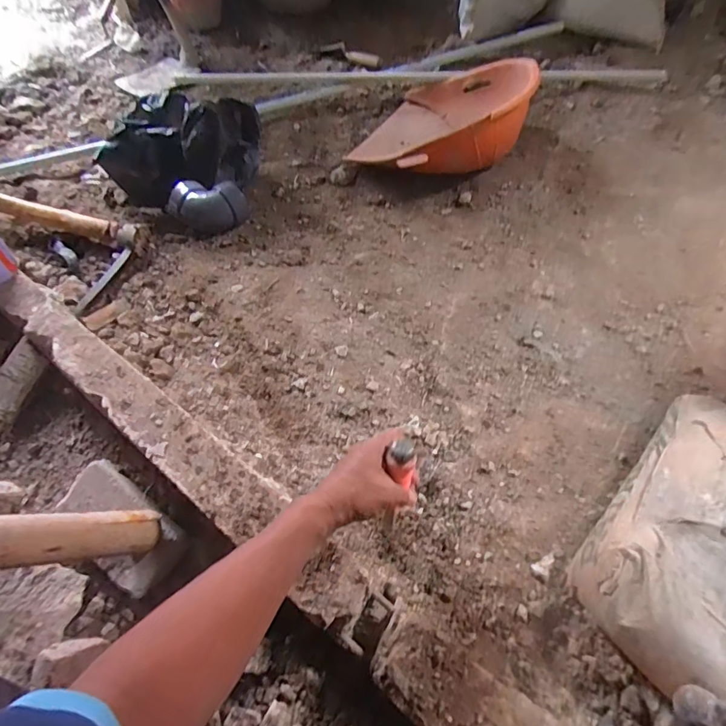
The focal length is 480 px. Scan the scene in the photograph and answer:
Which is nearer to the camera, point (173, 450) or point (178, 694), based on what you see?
point (178, 694)

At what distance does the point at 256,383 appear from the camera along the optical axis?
32.24 inches

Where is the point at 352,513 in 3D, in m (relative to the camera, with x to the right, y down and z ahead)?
(-0.011, 0.152, 0.484)

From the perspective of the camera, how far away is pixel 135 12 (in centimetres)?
132.7

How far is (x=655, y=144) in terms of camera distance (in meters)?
1.090

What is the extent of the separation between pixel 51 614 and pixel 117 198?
2.701 feet

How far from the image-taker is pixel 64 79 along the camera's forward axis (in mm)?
1215

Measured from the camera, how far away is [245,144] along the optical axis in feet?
3.370

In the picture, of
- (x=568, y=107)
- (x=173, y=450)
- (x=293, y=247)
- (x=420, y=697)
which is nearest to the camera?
(x=420, y=697)

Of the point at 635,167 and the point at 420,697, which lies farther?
the point at 635,167

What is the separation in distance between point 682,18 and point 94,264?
5.240ft

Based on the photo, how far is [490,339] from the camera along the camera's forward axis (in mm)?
856

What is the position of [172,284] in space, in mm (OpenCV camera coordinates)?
(-371, -153, 934)

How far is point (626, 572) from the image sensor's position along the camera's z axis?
0.529m

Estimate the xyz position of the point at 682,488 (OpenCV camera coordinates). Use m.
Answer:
(0.385, 0.152, 0.579)

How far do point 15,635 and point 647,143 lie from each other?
1.446m

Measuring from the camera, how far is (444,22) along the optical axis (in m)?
1.461

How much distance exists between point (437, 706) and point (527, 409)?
44.6cm

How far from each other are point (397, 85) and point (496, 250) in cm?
61.9

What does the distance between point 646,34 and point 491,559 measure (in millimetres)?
1390

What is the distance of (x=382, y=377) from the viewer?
816mm

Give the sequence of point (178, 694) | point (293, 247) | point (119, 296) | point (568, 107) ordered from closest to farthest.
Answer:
point (178, 694), point (119, 296), point (293, 247), point (568, 107)

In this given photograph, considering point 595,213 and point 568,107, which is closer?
point 595,213
